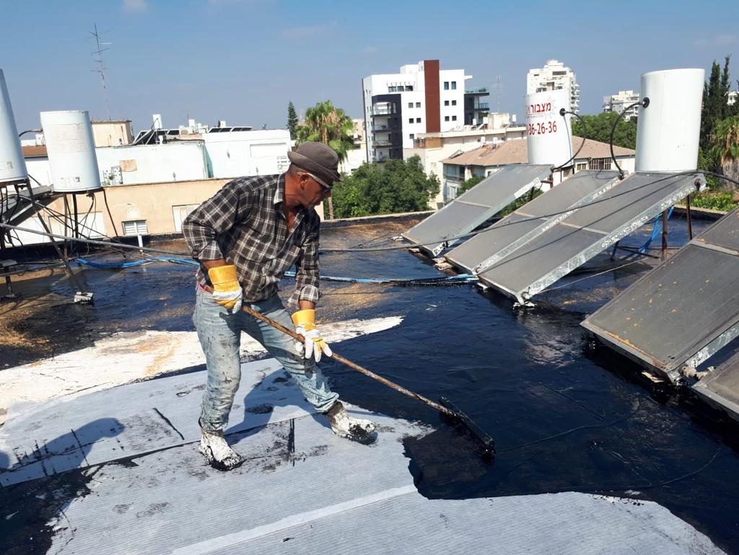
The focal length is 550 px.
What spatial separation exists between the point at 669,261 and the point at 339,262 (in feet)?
19.9

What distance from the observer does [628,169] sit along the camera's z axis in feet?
159

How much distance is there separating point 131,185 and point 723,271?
17335mm

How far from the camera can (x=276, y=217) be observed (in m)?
3.45

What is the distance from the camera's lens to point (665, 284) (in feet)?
16.2

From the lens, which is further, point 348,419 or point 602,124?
point 602,124

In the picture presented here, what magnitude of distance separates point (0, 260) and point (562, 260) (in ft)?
32.8

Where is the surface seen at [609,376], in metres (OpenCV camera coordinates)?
(2.03, 0.83, 4.67)

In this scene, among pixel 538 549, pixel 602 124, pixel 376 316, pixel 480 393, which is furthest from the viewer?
pixel 602 124

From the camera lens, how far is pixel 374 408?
14.3 ft

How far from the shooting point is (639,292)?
16.7 feet

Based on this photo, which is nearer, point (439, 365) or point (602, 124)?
point (439, 365)

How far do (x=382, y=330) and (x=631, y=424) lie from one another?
2929mm

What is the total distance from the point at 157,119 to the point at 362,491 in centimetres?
3101

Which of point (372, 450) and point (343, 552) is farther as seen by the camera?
point (372, 450)

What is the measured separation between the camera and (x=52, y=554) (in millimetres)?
2871

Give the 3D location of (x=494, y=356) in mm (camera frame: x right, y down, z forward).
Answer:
(1186, 749, 5227)

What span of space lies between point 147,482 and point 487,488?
209 cm

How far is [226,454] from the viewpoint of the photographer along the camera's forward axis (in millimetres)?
3604

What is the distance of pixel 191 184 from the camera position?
18625 mm

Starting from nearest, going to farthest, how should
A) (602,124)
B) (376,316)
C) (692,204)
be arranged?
(376,316) < (692,204) < (602,124)

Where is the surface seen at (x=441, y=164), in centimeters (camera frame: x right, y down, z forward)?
(817, -1286, 6278)

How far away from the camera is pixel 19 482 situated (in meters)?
3.52
